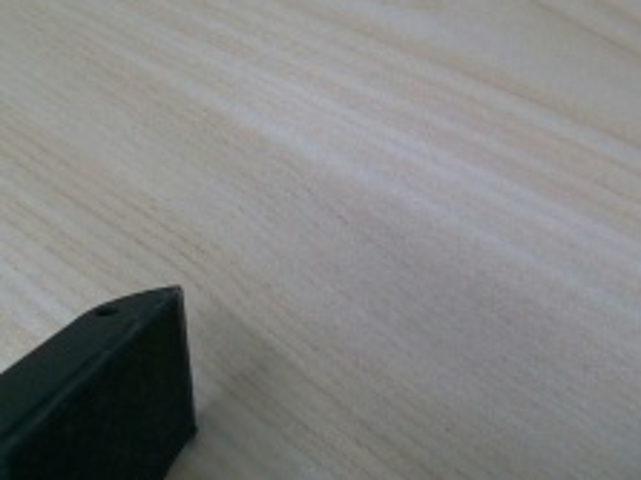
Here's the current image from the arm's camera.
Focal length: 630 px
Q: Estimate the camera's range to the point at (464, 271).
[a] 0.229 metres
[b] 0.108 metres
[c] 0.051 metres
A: b
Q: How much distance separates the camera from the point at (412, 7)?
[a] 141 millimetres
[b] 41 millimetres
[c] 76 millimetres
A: a
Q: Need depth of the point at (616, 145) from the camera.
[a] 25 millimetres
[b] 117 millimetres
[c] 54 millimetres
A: b
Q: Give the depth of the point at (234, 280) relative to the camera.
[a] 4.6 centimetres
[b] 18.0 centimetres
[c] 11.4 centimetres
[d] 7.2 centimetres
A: c
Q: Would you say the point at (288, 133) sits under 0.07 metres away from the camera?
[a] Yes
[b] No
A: b
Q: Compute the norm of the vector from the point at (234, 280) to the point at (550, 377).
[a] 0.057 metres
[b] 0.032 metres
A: a
